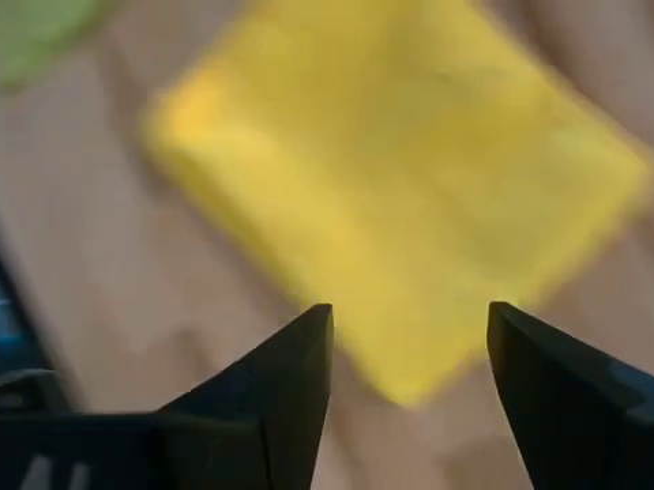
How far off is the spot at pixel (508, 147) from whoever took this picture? roughly 19.7 centimetres
